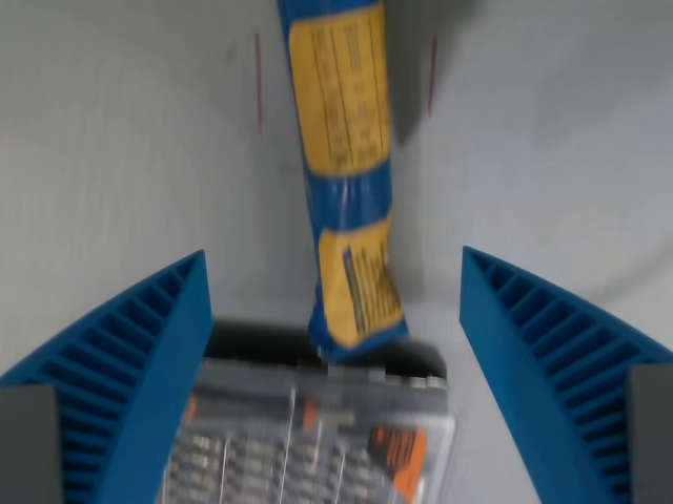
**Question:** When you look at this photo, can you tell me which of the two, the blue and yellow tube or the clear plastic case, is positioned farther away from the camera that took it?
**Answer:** the clear plastic case

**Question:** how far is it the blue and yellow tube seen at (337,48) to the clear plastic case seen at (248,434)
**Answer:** 0.168 meters

